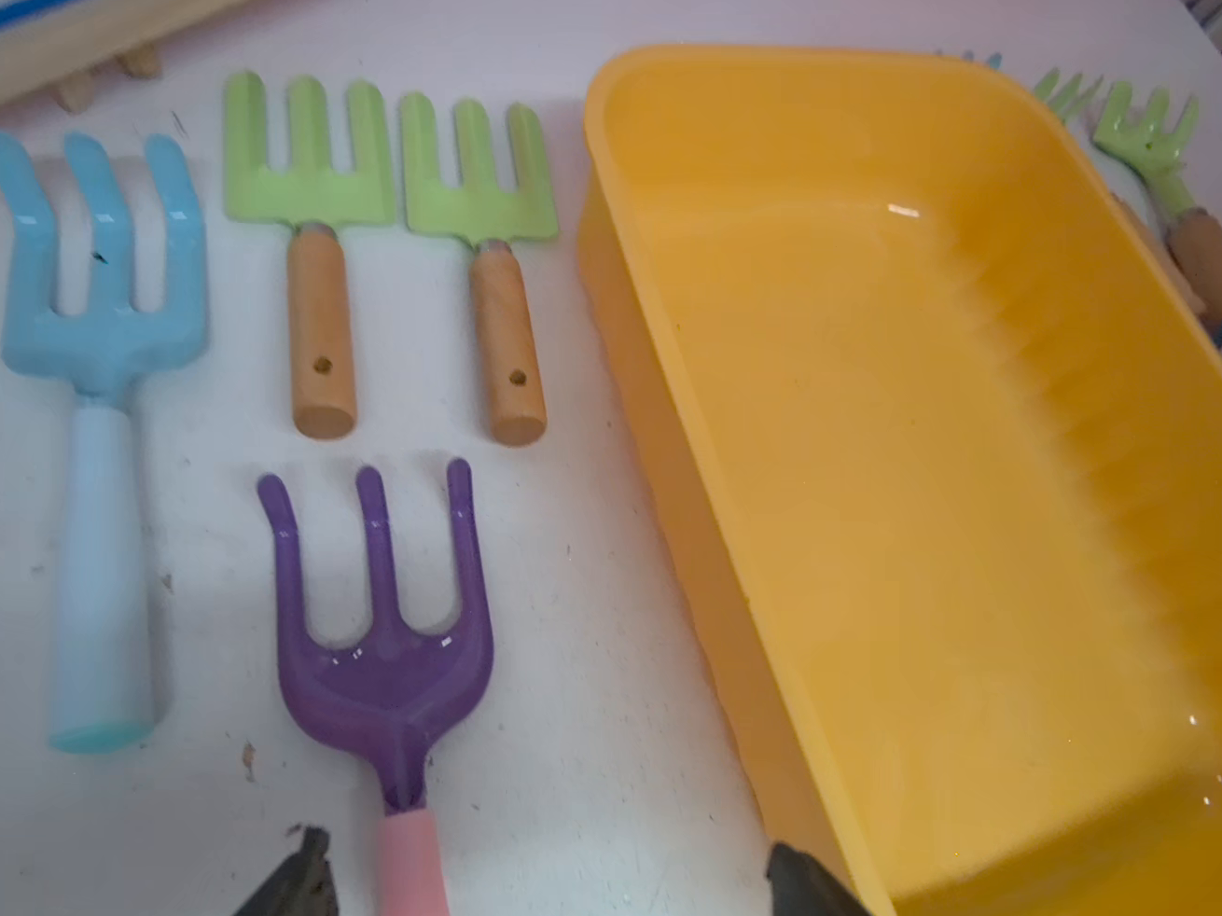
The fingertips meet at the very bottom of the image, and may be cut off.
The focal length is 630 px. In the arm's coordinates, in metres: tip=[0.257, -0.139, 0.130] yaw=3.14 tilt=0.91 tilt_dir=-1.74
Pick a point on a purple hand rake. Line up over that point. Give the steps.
Purple hand rake: pixel (385, 681)
Spot straight below the gripper: (466, 863)
Offset right in the picture ≈ -0.029 m
Offset up in the picture ≈ 0.050 m
Picture right, in the arm's axes = (cos(yaw), sin(yaw)) = (cos(3.14), sin(3.14)) = (-1.000, 0.002)
Picture up, in the arm's axes = (-sin(yaw), cos(yaw)) = (-0.002, -1.000)
Move = offset right * picture right + offset up * picture up = -0.029 * (-1.000, 0.002) + 0.050 * (-0.002, -1.000) = (0.029, -0.050) m
Goal = tip + move = (0.257, -0.139) + (0.029, -0.050) = (0.286, -0.189) m
Length of the move = sqrt(0.029^2 + (-0.050)^2) = 0.058 m
Lined up to begin with (within 0.02 m)? 0.058 >= 0.02, so no
